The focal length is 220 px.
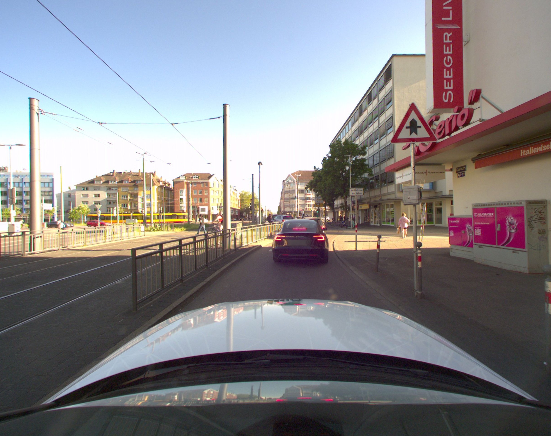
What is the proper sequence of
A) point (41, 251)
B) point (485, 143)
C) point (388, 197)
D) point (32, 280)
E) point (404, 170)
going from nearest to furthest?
point (32, 280)
point (485, 143)
point (404, 170)
point (41, 251)
point (388, 197)

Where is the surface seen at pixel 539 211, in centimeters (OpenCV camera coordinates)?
(624, -16, 501)

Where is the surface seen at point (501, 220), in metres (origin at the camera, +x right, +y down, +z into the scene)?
(5.91, 0.06, 5.57)

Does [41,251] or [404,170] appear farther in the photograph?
[41,251]

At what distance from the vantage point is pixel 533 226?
5054 millimetres

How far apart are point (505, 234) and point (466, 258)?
153 cm

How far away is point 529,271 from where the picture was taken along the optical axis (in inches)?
199

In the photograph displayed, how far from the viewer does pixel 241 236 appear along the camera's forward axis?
9735mm

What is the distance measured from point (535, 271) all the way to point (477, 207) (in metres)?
2.00

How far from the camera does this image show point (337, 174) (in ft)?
88.9

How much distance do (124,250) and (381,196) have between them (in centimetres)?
2813

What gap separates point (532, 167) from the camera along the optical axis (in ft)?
17.3

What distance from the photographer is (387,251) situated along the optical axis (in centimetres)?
879

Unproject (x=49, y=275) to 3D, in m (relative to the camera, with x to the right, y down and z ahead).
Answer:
(-5.73, 1.43, 5.77)

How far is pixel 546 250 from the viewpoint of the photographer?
198 inches

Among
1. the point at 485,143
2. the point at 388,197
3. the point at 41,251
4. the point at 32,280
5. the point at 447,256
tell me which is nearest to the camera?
the point at 32,280

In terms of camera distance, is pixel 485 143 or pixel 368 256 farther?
pixel 368 256

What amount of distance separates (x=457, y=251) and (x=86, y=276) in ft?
36.0

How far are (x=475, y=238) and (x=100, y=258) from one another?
1243cm

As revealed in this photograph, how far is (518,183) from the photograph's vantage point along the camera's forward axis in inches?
221

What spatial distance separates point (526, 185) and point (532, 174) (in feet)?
0.91

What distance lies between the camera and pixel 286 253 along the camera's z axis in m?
6.73

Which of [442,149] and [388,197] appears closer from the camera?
[442,149]
